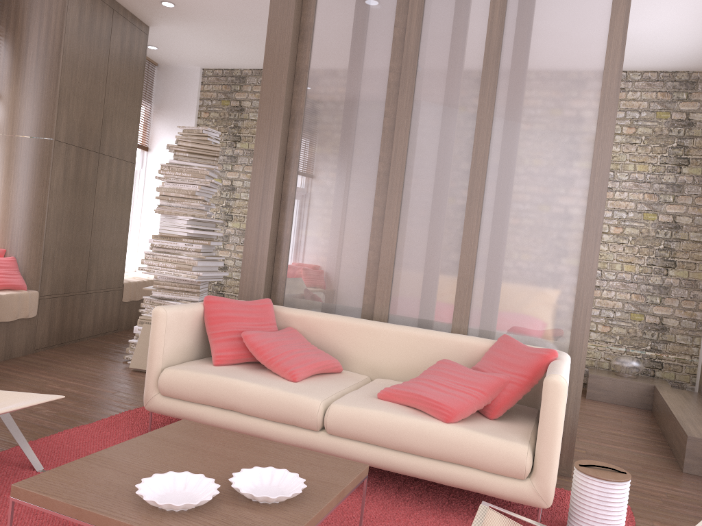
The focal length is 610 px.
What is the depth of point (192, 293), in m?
5.319
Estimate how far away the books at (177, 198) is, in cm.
531.9
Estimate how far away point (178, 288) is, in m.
5.291
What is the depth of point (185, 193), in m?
5.312
